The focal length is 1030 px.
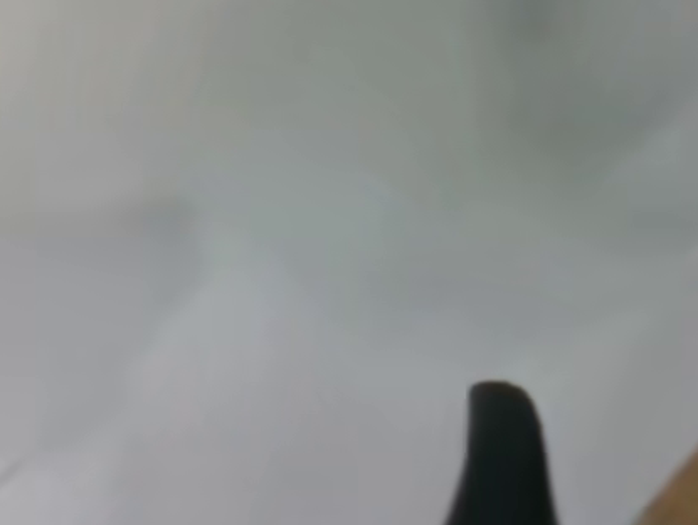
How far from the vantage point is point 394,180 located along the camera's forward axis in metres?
0.278

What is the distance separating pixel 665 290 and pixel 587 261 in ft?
0.153

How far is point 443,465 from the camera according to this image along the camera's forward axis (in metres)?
0.308

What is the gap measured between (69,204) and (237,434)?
0.074m

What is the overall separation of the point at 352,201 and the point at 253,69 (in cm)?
4.6

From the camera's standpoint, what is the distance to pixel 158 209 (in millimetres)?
232

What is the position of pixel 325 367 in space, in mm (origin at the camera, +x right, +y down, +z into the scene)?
(-6, 28, 272)

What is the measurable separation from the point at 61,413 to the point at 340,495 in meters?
0.089

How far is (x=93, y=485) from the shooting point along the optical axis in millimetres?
233

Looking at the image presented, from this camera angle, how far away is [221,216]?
24.3 centimetres

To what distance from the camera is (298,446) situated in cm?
27.0

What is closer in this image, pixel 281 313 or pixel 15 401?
pixel 15 401

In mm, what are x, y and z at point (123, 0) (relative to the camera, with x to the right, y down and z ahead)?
(-48, -56, 219)

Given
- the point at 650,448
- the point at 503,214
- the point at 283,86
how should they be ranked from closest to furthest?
the point at 283,86 → the point at 503,214 → the point at 650,448

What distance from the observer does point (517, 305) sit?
0.318 m

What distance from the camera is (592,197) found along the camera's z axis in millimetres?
333

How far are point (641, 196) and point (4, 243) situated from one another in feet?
0.723

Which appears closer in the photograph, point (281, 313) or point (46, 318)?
point (46, 318)

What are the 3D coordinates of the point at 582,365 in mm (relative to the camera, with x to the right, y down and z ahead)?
(78, 34, 343)

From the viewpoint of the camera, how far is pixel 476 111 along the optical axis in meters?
0.294

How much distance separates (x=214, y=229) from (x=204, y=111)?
0.091ft

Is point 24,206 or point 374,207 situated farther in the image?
point 374,207

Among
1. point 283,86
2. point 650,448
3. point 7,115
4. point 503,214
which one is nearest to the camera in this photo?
point 7,115
